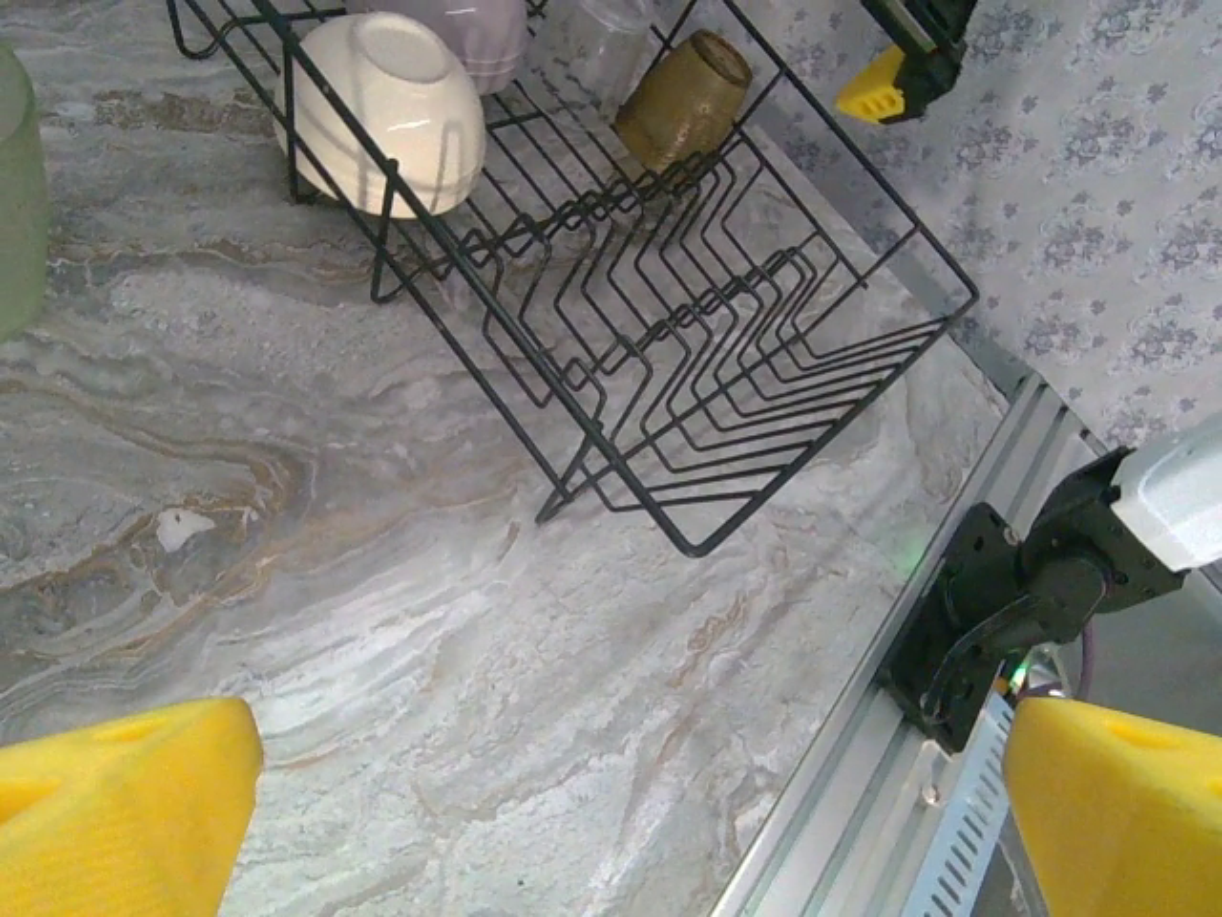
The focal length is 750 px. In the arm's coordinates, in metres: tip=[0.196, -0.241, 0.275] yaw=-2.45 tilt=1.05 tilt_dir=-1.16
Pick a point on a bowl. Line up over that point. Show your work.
Bowl: pixel (384, 62)
Spot straight below the gripper: (341, 852)
Error right in the image ≈ -0.058 m (as if seen from straight overhead; perspective puts the point's pixel right of the landing spot)
Error up in the image ≈ 0.341 m
Image right, in the arm's axes = (cos(yaw), sin(yaw)) = (cos(-2.45), sin(-2.45)) = (-0.770, -0.638)
Image up, in the arm's axes = (-sin(yaw), cos(yaw)) = (0.638, -0.770)
Move = error right × image right + error up × image up = -0.058 × (-0.770, -0.638) + 0.341 × (0.638, -0.770) = (0.262, -0.226) m
Goal = tip + move = (0.196, -0.241) + (0.262, -0.226) = (0.458, -0.467) m
Distance to move = √(0.262² + (-0.226)²) = 0.346 m
Lined up before the move (within 0.02 m)? 0.346 ≥ 0.02, so no
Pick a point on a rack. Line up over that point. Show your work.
Rack: pixel (575, 253)
Spot straight below the gripper: (341, 852)
Error right in the image ≈ 0.082 m
Error up in the image ≈ 0.358 m
Image right, in the arm's axes = (cos(yaw), sin(yaw)) = (cos(-2.45), sin(-2.45)) = (-0.770, -0.638)
Image up, in the arm's axes = (-sin(yaw), cos(yaw)) = (0.638, -0.770)
Move = error right × image right + error up × image up = 0.082 × (-0.770, -0.638) + 0.358 × (0.638, -0.770) = (0.165, -0.328) m
Goal = tip + move = (0.196, -0.241) + (0.165, -0.328) = (0.361, -0.569) m
Distance to move = √(0.165² + (-0.328)²) = 0.367 m
Lined up before the move (within 0.02 m)? 0.367 ≥ 0.02, so no
